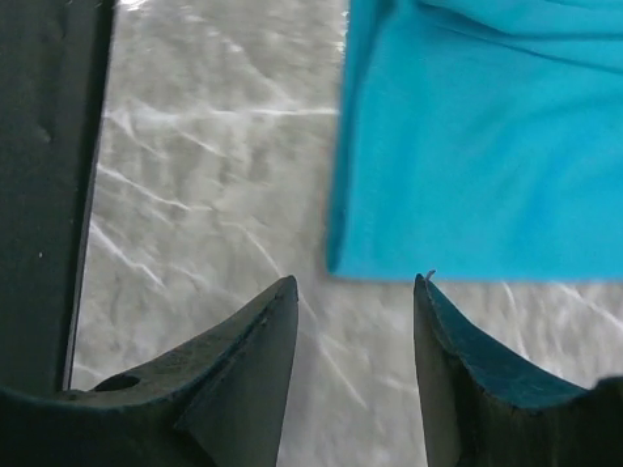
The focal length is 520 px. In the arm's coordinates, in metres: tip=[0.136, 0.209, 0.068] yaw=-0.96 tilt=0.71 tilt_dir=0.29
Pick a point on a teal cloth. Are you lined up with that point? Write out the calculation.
Teal cloth: at (560, 109)
Spot straight below the gripper: (321, 244)
Error right in the image ≈ 0.103 m
Error up in the image ≈ 0.053 m
Image right, in the arm's axes = (cos(yaw), sin(yaw)) = (cos(-0.96), sin(-0.96)) = (0.574, -0.819)
Image up, in the arm's axes = (-sin(yaw), cos(yaw)) = (0.819, 0.574)
Move = error right · image right + error up · image up = 0.103 · (0.574, -0.819) + 0.053 · (0.819, 0.574) = (0.103, -0.054) m
Goal = tip + move = (0.136, 0.209) + (0.103, -0.054) = (0.239, 0.155) m
Length of the move = √(0.103² + (-0.054)²) = 0.116 m
Lined up (within 0.02 m)? 0.116 ≥ 0.02, so no
